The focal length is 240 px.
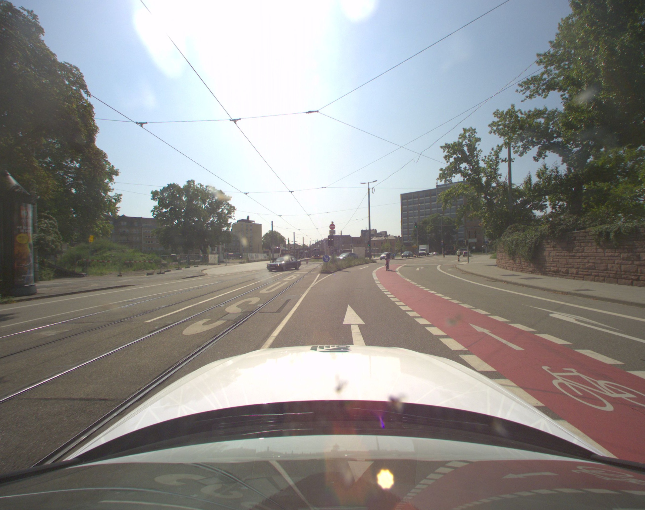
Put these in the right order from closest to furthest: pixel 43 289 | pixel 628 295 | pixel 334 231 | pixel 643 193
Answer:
pixel 628 295 → pixel 643 193 → pixel 43 289 → pixel 334 231

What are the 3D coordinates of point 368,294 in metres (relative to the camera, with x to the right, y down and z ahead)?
(1.53, 1.49, 8.97)

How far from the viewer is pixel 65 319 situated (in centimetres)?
590

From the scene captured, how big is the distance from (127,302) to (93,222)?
2753 cm

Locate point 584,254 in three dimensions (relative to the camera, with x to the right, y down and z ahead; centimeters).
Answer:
(1230, 4, 1154)

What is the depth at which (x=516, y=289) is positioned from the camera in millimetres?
10211

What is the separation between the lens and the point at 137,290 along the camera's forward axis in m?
11.4

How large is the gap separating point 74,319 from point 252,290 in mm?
5238

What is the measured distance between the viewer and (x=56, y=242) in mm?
18378

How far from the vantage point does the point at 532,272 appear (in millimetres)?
15374

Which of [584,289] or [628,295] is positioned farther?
[584,289]

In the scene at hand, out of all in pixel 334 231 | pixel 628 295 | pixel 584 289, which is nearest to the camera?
pixel 628 295

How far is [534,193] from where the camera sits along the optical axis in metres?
24.1

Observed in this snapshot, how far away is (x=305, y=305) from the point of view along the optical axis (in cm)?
698

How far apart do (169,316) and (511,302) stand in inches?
378

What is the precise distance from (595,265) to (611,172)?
16.6 m

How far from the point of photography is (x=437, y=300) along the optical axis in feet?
25.0

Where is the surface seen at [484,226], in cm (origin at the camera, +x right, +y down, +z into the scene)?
(1911, -326, 2936)

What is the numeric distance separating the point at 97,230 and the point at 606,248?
148 feet

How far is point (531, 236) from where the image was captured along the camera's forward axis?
14946 millimetres

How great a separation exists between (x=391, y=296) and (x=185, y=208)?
202 ft

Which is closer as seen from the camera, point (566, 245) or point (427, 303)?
point (427, 303)

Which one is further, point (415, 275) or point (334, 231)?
point (334, 231)
